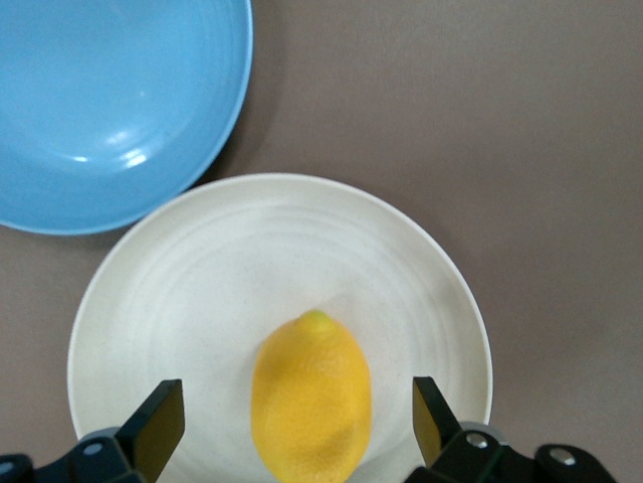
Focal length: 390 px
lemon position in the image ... (310, 397)
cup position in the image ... Not in view.
